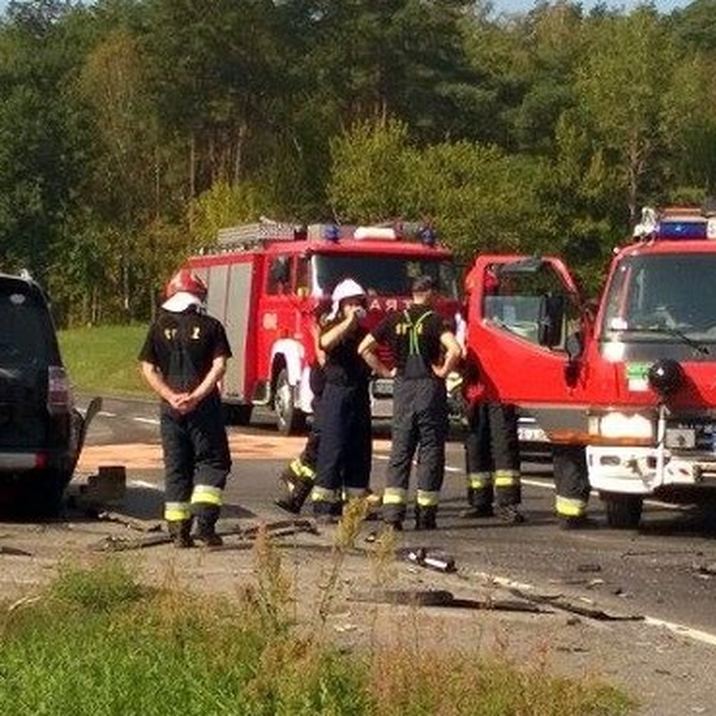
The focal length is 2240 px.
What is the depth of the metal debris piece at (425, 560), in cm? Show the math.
Edge pixels: (399, 553), (457, 568)
Real size: about 38.4 cm
Size in pixels = sqrt((457 - 399)^2 + (568 - 553)^2) = 60 px
Depth = focal length * real size / size in pixels = 2240 * 38.4 / 60 = 1433.6 cm
